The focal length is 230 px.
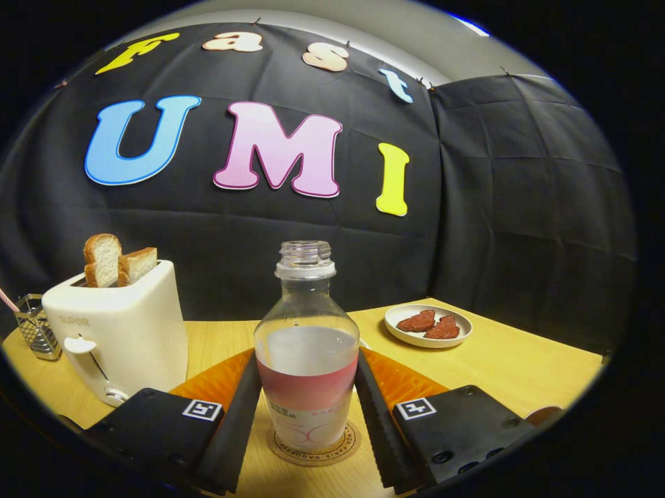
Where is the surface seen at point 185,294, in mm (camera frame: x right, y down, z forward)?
(-329, 115, 423)

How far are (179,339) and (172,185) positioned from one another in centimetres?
37.4

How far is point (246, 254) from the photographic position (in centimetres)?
50.2

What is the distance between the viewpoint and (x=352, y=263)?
69.5 centimetres

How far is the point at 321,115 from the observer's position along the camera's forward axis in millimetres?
579

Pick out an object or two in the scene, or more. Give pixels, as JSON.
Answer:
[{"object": "clear plastic bottle", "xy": [307, 346]}, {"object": "table", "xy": [508, 360]}, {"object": "round cork coaster", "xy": [315, 450]}]

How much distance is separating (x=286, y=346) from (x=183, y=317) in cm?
47.0

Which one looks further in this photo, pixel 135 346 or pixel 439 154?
pixel 439 154

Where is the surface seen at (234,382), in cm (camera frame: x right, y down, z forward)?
(-4.8, 7.7, 8.7)

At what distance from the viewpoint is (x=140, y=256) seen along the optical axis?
181mm

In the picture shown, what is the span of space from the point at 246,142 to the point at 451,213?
3.041 feet

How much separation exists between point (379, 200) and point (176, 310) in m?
0.682

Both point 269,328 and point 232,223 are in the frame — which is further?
point 232,223

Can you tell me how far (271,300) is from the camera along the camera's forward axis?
54.7cm

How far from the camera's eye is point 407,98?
837 mm

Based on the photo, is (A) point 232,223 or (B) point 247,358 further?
(A) point 232,223

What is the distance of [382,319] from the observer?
1.623ft

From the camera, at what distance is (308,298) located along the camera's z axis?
0.358 feet
